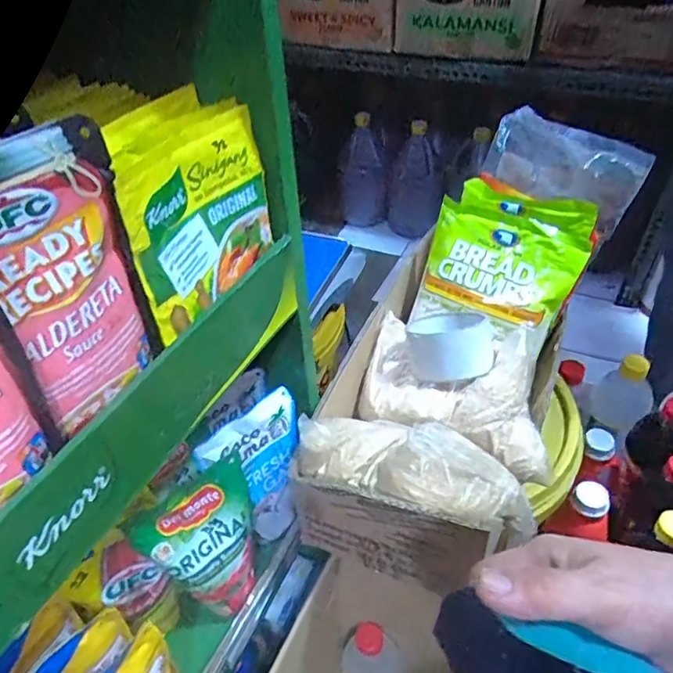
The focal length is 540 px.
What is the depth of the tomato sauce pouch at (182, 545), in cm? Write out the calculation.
Opposite edges: (227, 455), (227, 617)
True size ≈ 13.0 cm
Size in pixels = 617 - 455 = 162 px
Depth = focal length * true size / size in pixels = 540 * 13.0 / 162 = 43.3 cm
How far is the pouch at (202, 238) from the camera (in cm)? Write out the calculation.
Opposite edges: (163, 122), (214, 303)
True size ≈ 10.7 cm
Size in pixels = sqrt((214 - 163)^2 + (303 - 122)^2) = 188 px
Depth = focal length * true size / size in pixels = 540 * 10.7 / 188 = 30.7 cm
